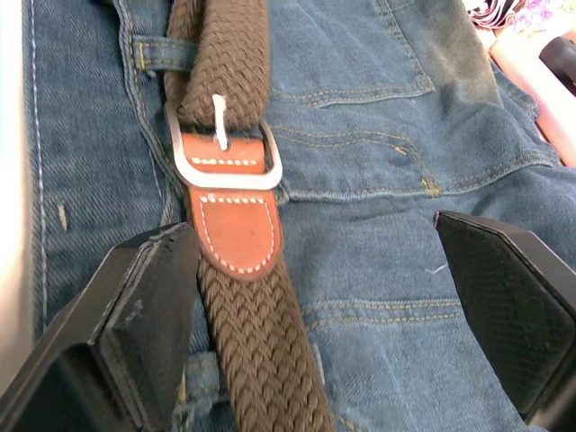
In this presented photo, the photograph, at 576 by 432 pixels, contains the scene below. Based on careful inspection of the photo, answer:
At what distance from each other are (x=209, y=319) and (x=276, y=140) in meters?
0.089

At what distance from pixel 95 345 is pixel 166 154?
0.085 meters

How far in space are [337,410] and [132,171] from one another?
10.6cm

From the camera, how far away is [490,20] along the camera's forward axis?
488mm

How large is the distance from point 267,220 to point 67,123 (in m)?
0.074

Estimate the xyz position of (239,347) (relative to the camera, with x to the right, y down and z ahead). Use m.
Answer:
(-0.014, 0.038, 0.101)

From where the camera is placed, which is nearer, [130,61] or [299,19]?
[130,61]

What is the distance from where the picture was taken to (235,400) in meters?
0.094

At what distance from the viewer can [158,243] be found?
76 mm

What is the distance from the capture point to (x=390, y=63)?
27.9cm

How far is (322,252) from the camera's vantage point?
0.145m

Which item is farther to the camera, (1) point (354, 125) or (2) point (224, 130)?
(1) point (354, 125)

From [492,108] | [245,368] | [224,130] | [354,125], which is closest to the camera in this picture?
[245,368]

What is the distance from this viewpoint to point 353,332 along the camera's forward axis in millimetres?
132

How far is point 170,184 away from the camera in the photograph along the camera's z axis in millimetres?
123

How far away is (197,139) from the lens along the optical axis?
4.87 inches

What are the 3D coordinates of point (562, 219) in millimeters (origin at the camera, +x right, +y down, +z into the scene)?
(175, 4, 223)

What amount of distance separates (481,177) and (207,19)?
206mm

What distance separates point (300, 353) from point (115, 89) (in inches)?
4.52

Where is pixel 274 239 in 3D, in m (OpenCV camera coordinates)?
(-0.005, 0.009, 0.122)

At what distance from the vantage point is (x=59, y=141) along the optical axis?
11.3 cm

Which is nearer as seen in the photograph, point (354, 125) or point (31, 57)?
point (31, 57)

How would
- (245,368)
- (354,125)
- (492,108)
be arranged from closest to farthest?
(245,368), (354,125), (492,108)
